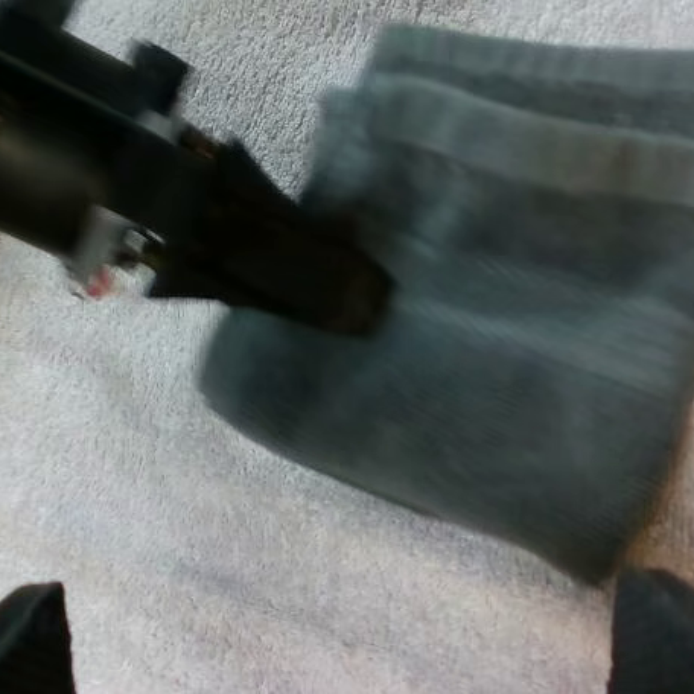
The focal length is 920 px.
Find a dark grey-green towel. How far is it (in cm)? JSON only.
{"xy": [571, 256], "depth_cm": 29.5}
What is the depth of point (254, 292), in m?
0.274
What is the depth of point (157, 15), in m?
0.427
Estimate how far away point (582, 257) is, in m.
0.293
